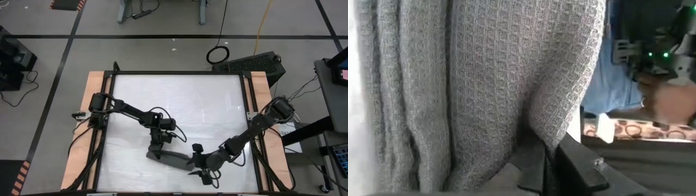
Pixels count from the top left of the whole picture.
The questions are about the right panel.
Question: how far apart the outer cloth at <527, 119> and the spot at pixel <440, 81>
Answer: 4.0cm

Question: Guess how far the outer cloth at <527, 119> is from the lens.
Answer: 10.5cm

Question: what is distance of the spot at pixel <440, 81> to the camera
Answer: 10.3cm

Question: Please compare the spot at pixel <369, 76> and the spot at pixel <622, 183> and say which is nearer to the camera.
Answer: the spot at pixel <622, 183>

